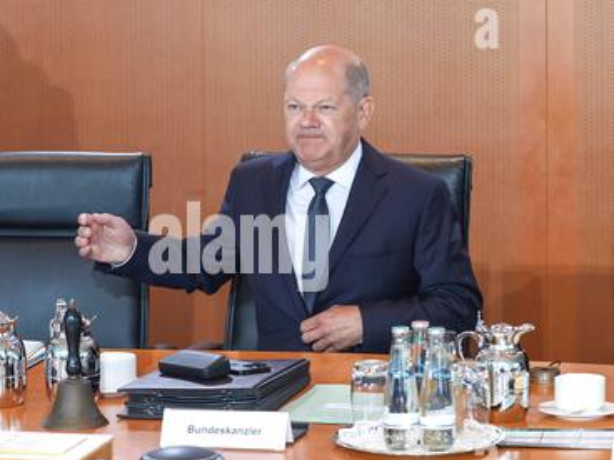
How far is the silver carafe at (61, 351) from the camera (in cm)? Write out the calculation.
Endpoints: (58, 299), (96, 396)
Physical size ≈ 17.9 cm
Apparent size = √((96 − 58)² + (396 − 299)²) = 104 px
Focal length ≈ 2340 px
Depth = focal length × physical size ÷ apparent size = 2340 × 17.9 ÷ 104 = 402.8 cm
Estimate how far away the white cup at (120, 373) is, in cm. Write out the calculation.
Endpoints: (115, 350), (115, 394)
Physical size ≈ 7.5 cm
Apparent size = 394 − 350 = 44 px
Depth = focal length × physical size ÷ apparent size = 2340 × 7.5 ÷ 44 = 398.9 cm
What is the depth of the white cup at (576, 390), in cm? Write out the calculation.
Endpoints: (553, 392), (605, 392)
Physical size ≈ 8.2 cm
Apparent size = 605 − 553 = 52 px
Depth = focal length × physical size ÷ apparent size = 2340 × 8.2 ÷ 52 = 369.0 cm
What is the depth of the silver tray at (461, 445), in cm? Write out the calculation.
Endpoints: (334, 442), (503, 438)
Physical size ≈ 24.0 cm
Apparent size = √((503 − 334)² + (442 − 438)²) = 169 px
Depth = focal length × physical size ÷ apparent size = 2340 × 24.0 ÷ 169 = 332.3 cm
